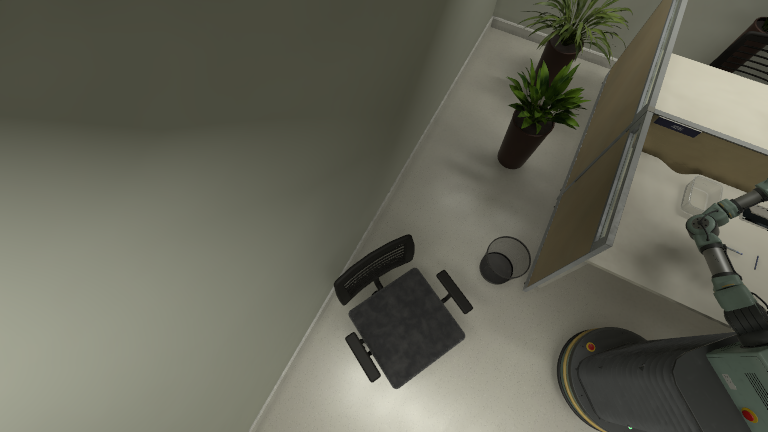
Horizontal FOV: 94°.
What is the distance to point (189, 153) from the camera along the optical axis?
0.698 m

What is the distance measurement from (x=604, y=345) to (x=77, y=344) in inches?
88.74

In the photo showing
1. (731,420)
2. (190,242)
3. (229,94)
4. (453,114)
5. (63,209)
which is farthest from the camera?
(453,114)

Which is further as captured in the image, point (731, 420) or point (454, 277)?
point (454, 277)

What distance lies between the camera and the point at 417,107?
2.183 m

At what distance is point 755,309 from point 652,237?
0.542 m

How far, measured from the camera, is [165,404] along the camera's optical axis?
1038 mm

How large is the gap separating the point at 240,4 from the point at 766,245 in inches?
91.46

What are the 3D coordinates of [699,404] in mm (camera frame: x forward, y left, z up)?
(1235, -1081, -646)

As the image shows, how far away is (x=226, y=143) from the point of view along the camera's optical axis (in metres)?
0.782

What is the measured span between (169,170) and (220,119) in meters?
0.144

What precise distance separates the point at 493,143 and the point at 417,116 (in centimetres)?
79.9

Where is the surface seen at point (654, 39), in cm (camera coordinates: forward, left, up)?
(211.9, -159.1, 103.8)

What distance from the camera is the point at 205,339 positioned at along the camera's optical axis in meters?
1.082

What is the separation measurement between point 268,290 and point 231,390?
48.1 centimetres

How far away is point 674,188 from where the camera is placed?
1780 mm

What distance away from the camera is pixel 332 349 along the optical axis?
2.215 m

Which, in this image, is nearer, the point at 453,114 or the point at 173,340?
the point at 173,340

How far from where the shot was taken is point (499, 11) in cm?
310.3

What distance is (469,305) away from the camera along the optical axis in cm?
169.6

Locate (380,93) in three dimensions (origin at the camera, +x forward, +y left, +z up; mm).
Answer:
(1502, 15, 511)

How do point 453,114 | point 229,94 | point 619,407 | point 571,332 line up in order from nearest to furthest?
1. point 229,94
2. point 619,407
3. point 571,332
4. point 453,114

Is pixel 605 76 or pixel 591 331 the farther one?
pixel 605 76
